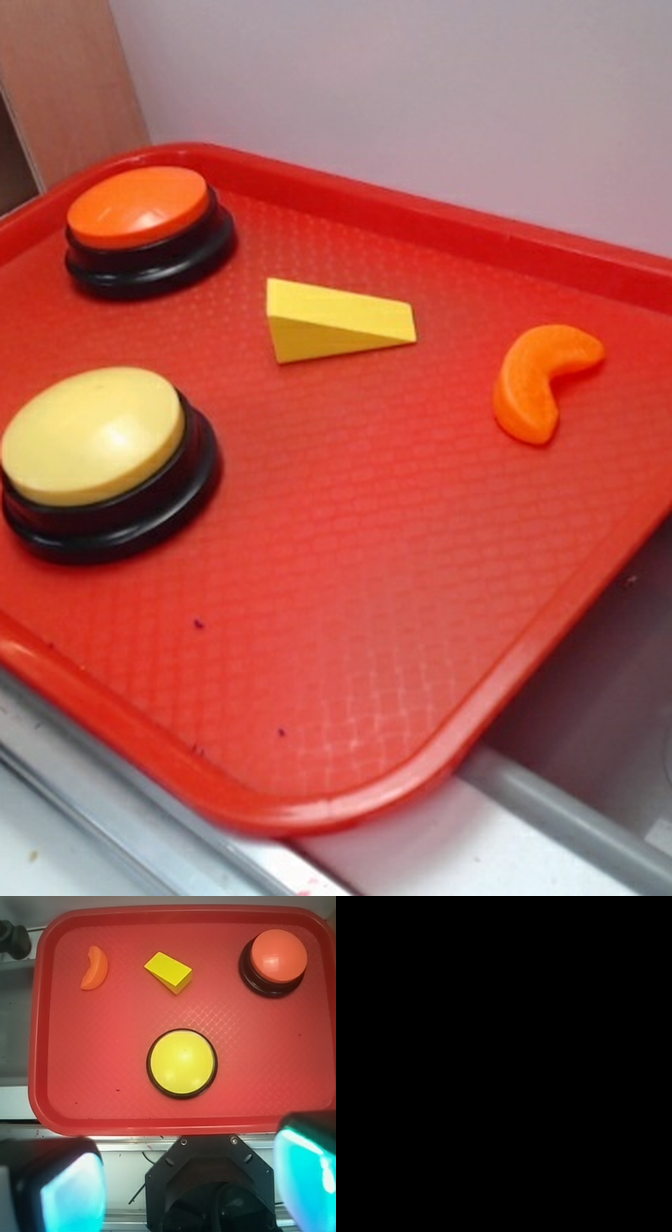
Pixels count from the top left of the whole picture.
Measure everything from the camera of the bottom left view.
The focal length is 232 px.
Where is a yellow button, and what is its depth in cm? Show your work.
Pixel: (181, 1062)
Opposite edges: (147, 1064), (217, 1064)
Apparent size = 217 - 147 = 70 px
Real size ≈ 8.1 cm
Depth = focal length × real size / apparent size = 232 × 8.1 / 70 = 26.8 cm
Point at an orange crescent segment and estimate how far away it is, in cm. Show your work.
Pixel: (94, 968)
Opposite edges: (91, 989), (100, 949)
Apparent size = √((100 - 91)² + (989 - 949)²) = 41 px
Real size ≈ 5.2 cm
Depth = focal length × real size / apparent size = 232 × 5.2 / 41 = 29.4 cm
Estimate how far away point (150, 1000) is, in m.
0.30
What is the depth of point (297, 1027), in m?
0.30
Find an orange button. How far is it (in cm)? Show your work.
Pixel: (278, 959)
Opposite edges: (253, 944), (305, 969)
Apparent size = √((305 - 253)² + (969 - 944)²) = 58 px
Real size ≈ 7.0 cm
Depth = focal length × real size / apparent size = 232 × 7.0 / 58 = 28.0 cm
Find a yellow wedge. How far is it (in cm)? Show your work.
Pixel: (169, 971)
Opposite edges: (159, 981), (178, 961)
Apparent size = √((178 - 159)² + (981 - 961)²) = 28 px
Real size ≈ 3.3 cm
Depth = focal length × real size / apparent size = 232 × 3.3 / 28 = 27.3 cm
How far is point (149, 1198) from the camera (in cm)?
26.5
